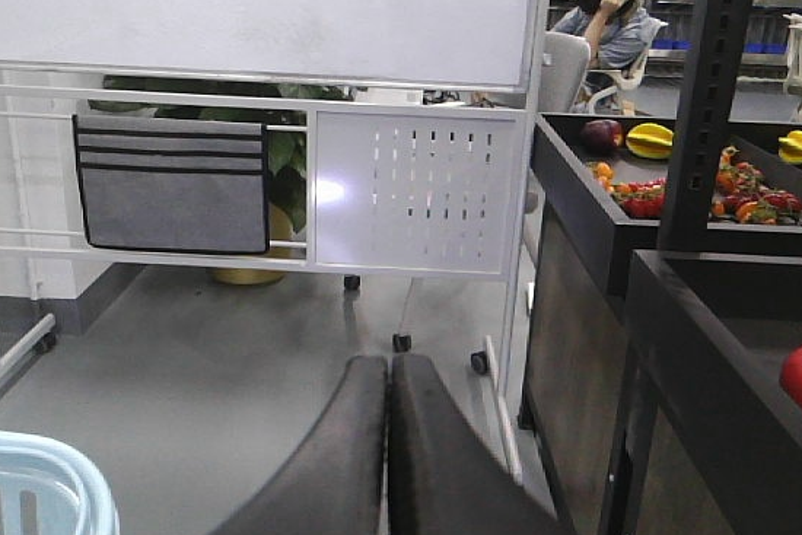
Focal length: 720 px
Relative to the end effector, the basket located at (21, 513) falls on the left.
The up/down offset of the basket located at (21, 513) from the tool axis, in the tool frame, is 166 mm down.
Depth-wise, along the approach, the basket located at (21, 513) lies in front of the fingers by 159 mm.
